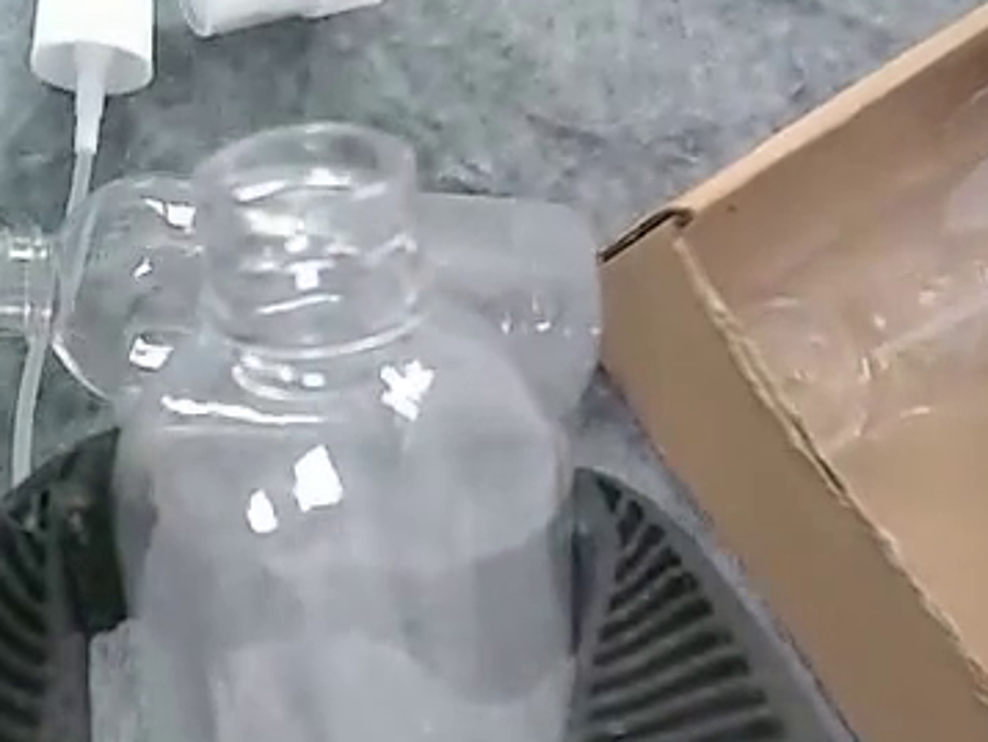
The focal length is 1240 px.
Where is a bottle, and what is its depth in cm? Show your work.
Position in the image: (415, 605)
Edges: (125, 548), (560, 531)
Size in pixels = √((560 - 125)² + (548 - 531)²) = 435 px
Physical size ≈ 4.2 cm
Distance = focal length · physical size / size in pixels = 1240 · 4.2 / 435 = 12.0 cm
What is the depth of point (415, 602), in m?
0.117
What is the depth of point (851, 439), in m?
0.289
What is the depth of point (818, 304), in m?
0.297
